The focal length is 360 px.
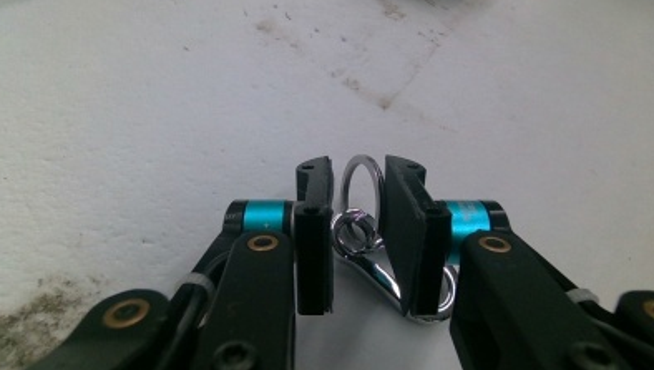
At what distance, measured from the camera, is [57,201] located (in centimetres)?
11.2

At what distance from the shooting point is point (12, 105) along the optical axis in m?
0.126

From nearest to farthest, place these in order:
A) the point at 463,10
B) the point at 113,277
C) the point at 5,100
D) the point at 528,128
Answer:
the point at 113,277 → the point at 5,100 → the point at 528,128 → the point at 463,10

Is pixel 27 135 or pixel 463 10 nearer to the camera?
pixel 27 135

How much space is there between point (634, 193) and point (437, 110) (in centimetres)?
10.1

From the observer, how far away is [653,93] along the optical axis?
0.218 metres

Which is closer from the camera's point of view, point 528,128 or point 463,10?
point 528,128

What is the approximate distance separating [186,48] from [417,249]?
0.135 m

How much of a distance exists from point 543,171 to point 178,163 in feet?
0.513

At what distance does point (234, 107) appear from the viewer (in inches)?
5.75

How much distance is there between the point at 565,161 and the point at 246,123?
0.487ft

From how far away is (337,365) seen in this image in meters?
0.108

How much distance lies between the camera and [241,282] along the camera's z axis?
62 millimetres

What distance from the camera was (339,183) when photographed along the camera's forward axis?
0.424 feet

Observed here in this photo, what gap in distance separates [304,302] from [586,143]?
17.5 cm

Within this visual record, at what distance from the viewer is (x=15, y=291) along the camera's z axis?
0.321 ft

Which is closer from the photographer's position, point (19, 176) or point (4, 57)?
point (19, 176)

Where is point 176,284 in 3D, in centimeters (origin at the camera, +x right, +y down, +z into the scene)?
(-4.5, 3.0, 10.8)

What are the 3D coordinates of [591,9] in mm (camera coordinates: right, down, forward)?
(192, -127, 259)

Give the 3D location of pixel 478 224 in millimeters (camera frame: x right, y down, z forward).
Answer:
(35, 9, 84)

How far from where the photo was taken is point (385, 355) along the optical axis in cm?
11.2

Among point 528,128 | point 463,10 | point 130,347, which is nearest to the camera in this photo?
point 130,347

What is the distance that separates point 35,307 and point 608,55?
0.315 meters
